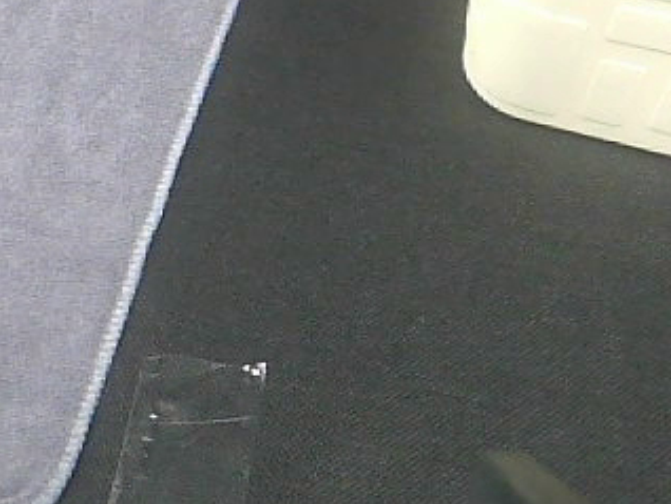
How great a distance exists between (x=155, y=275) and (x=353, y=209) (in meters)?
0.08

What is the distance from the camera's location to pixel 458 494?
353 millimetres

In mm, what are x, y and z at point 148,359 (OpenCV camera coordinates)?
(-66, 38, 369)

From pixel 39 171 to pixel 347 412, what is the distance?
0.512 feet

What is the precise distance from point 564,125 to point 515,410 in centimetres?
12.8

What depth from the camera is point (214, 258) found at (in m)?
0.39

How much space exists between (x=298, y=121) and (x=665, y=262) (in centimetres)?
15.0

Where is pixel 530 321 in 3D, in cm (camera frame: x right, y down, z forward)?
(7.0, 2.5, 39.1)

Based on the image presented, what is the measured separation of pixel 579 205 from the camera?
1.384ft

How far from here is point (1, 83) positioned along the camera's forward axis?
43.4 cm

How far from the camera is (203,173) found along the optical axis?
0.42 metres

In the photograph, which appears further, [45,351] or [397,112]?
[397,112]

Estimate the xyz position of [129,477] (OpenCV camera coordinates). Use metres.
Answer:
(-0.068, 0.075, 0.345)

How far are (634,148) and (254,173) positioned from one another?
0.498ft

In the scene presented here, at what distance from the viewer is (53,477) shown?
1.120 feet

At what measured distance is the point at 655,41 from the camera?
15.19 inches

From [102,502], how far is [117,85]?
18.2 centimetres

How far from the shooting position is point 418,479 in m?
0.35

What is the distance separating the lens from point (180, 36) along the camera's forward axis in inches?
17.94

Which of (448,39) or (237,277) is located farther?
(448,39)

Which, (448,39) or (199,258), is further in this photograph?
(448,39)
